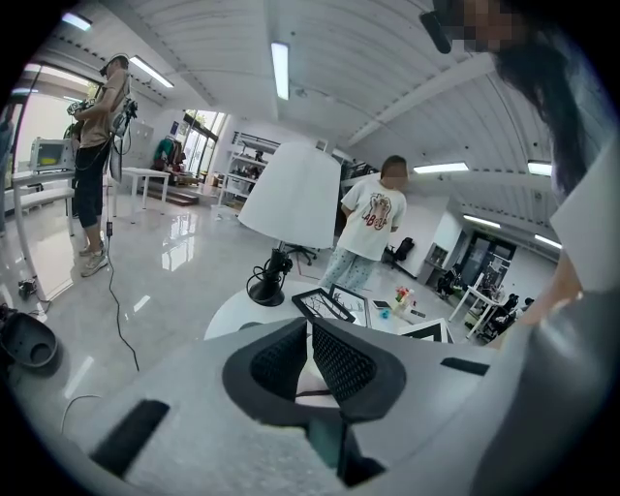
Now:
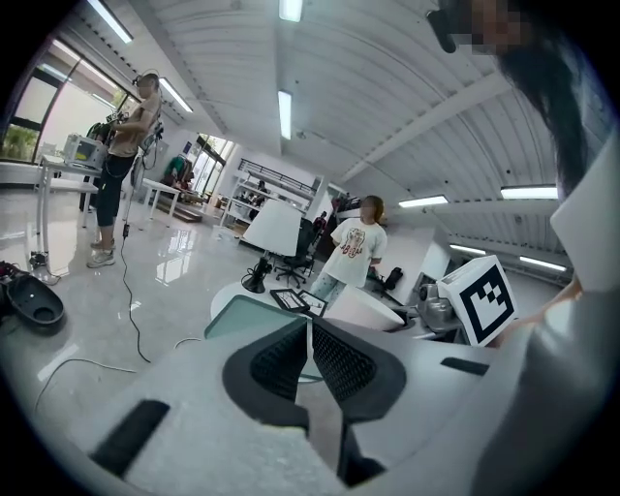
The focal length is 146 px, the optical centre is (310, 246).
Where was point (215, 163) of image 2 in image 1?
[207, 140]
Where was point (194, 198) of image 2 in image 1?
[188, 179]
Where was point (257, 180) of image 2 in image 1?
[253, 151]
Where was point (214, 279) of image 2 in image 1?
[218, 266]
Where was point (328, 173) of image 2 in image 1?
[333, 137]
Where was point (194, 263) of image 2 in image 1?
[197, 247]
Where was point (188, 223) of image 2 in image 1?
[184, 206]
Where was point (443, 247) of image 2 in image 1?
[455, 217]
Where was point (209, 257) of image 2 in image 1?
[210, 241]
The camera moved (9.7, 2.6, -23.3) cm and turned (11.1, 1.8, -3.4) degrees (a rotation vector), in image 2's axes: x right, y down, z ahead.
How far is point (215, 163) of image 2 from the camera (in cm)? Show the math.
Same point in image 1: (207, 140)
Lens distortion: too large to triangulate
Depth ≈ 433.7 cm
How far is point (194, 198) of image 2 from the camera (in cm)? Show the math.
Same point in image 1: (188, 179)
Lens distortion: too large to triangulate
Depth ≈ 399.8 cm
